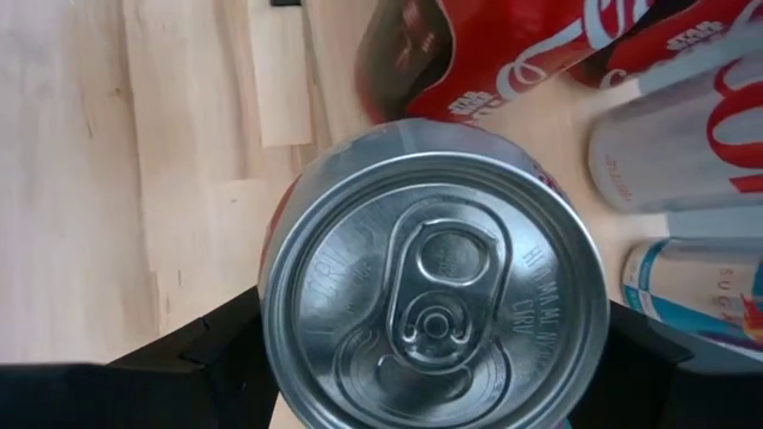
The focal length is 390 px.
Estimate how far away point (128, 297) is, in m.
0.286
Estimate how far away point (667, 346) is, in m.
0.063
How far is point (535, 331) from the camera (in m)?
0.071
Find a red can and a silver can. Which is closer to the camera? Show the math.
Red can: at (457, 54), depth ≈ 11.2 cm
Silver can: at (435, 311), depth ≈ 7.0 cm
Depths: 7.0 < 11.2
Answer: silver can
